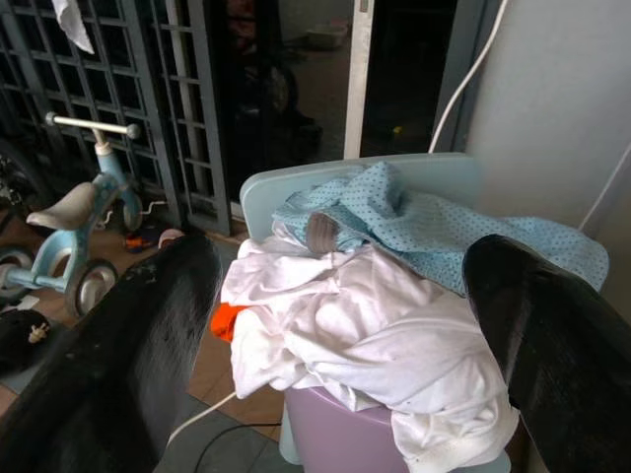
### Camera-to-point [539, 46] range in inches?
32.5 inches.

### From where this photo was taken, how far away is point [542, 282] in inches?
2.9 inches.

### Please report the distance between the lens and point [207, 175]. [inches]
55.1 inches.

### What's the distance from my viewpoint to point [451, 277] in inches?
14.6 inches.

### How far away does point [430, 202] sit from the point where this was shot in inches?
18.0 inches.

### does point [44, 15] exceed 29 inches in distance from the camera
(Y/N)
Y.

